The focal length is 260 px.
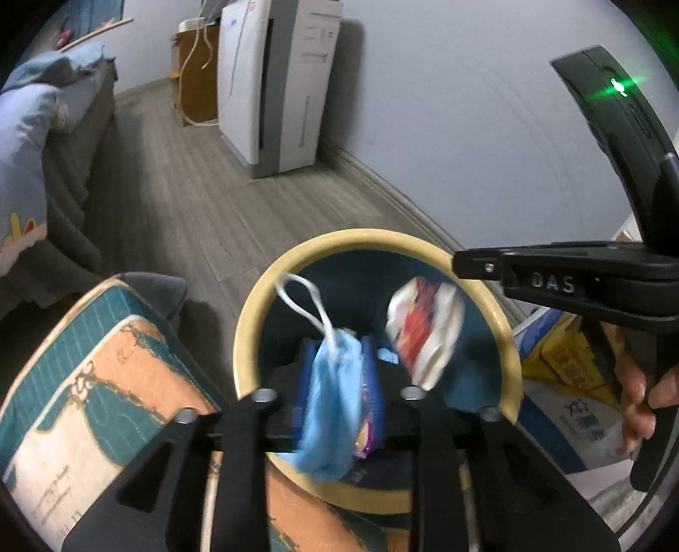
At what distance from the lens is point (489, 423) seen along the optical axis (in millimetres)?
62

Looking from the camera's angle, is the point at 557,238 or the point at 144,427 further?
the point at 557,238

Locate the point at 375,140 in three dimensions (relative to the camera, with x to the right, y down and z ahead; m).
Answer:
(0.099, -0.389, 0.647)

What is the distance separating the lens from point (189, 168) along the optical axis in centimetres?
71.7

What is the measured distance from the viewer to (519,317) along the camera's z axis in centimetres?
50.7

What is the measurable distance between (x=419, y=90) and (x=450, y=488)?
2.173ft

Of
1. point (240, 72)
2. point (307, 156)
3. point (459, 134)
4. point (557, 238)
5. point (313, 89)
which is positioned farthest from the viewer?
point (307, 156)

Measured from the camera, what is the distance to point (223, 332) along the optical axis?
43.9cm

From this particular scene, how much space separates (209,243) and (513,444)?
2.047 ft

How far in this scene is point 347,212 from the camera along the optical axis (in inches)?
27.41

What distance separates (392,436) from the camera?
2.50 inches

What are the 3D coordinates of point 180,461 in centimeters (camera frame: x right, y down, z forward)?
(-4.1, 4.7, 4.6)

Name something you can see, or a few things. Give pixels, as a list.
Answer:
- blue face mask (335,399)

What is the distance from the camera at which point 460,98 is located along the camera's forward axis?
404 millimetres

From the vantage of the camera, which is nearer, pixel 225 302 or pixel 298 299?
pixel 298 299

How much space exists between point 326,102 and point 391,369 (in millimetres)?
874

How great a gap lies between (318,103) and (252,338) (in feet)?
2.358

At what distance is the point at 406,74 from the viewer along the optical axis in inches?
18.16
